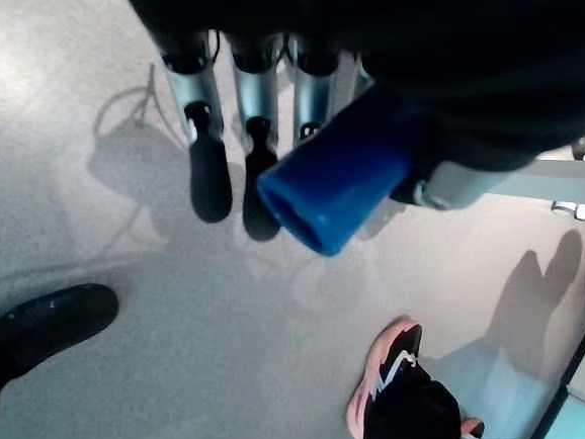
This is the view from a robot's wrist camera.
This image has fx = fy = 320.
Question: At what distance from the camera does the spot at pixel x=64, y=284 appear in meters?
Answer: 0.401

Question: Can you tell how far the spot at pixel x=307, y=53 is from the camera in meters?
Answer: 0.102

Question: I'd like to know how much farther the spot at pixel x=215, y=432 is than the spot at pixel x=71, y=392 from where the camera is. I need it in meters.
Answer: 0.107

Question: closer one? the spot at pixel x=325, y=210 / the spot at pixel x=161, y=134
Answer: spot at pixel x=325, y=210

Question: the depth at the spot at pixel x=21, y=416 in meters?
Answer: 0.376

